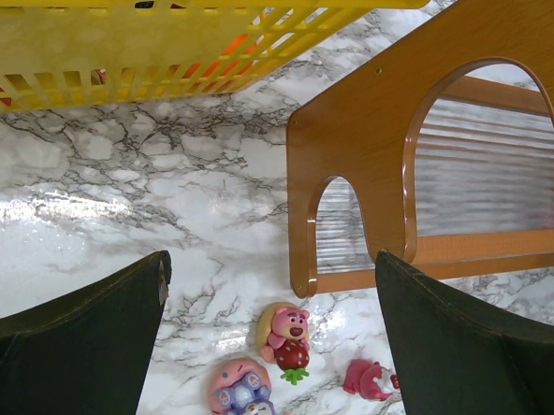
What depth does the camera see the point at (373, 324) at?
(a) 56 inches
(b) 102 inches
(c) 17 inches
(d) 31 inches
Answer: (c) 17 inches
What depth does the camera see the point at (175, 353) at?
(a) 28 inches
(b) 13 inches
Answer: (b) 13 inches
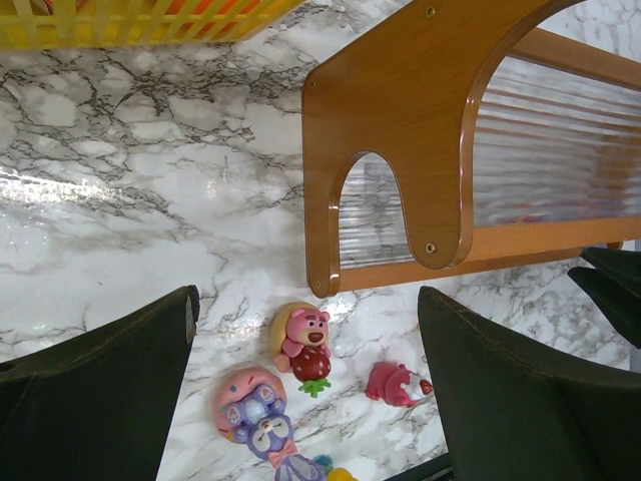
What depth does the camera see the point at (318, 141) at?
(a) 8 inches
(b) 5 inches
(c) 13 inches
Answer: (c) 13 inches
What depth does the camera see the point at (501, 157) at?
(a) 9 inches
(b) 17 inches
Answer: (b) 17 inches
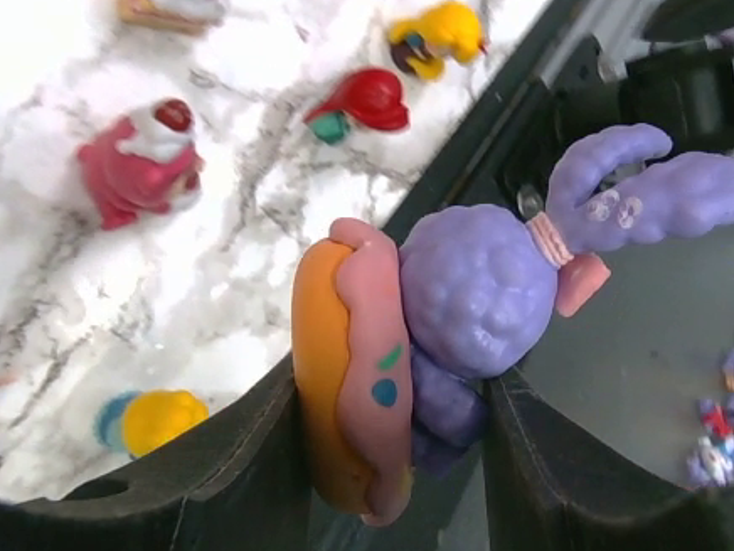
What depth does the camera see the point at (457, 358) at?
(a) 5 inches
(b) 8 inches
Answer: (a) 5 inches
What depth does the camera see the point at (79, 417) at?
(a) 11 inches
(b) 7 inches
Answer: (a) 11 inches
